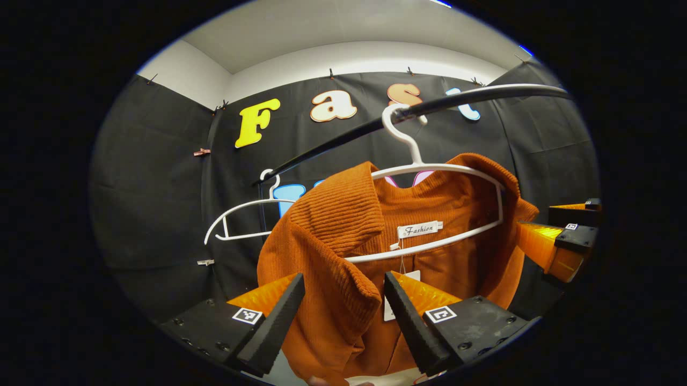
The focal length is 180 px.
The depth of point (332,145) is 26.9 cm.
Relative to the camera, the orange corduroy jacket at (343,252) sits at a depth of 13.5 cm.
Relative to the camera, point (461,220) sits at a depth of 19.1 cm.
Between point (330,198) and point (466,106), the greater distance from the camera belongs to point (466,106).
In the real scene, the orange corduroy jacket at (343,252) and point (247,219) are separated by 79.2 cm, point to point.
